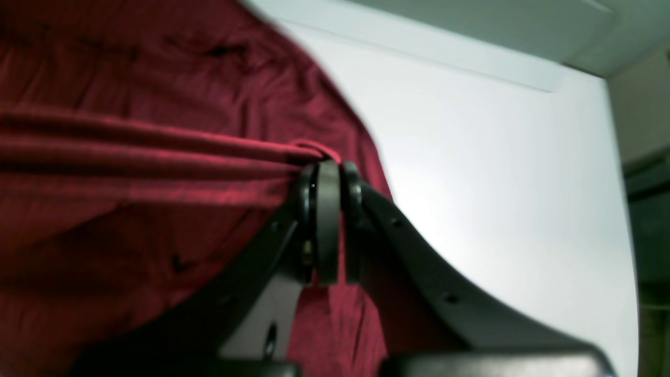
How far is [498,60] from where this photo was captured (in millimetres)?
414

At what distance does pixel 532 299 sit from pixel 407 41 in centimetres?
35.3

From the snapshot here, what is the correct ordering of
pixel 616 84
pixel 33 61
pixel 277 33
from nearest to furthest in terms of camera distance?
pixel 33 61 < pixel 277 33 < pixel 616 84

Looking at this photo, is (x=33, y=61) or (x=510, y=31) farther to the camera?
(x=510, y=31)

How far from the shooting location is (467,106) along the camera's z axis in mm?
377

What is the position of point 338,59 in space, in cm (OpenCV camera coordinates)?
(0.4, -15.1, 33.4)

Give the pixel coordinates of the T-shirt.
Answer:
(130,210)

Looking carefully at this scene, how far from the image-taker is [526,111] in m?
0.41

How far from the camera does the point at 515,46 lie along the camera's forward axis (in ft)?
1.38

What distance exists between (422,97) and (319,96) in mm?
136

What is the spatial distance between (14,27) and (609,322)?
0.70 metres

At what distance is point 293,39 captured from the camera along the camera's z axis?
0.32m

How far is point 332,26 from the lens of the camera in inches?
13.61

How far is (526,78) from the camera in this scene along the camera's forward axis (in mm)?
422

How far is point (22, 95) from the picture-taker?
21.4 cm

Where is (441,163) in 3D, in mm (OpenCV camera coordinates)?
(127, -30, 344)

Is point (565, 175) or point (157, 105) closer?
point (157, 105)

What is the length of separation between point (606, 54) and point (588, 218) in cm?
24.5
